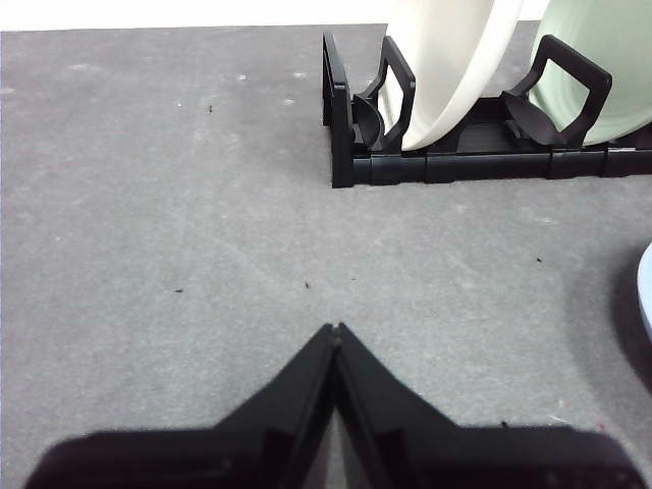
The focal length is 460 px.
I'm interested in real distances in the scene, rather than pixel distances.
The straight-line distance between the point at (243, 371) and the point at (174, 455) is 177 millimetres.
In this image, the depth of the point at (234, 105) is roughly 453 millimetres.
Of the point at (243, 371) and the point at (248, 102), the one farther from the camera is the point at (248, 102).
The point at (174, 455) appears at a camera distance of 53 millimetres.
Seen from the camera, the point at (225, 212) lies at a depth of 320 millimetres.
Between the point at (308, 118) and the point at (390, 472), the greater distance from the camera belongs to the point at (308, 118).
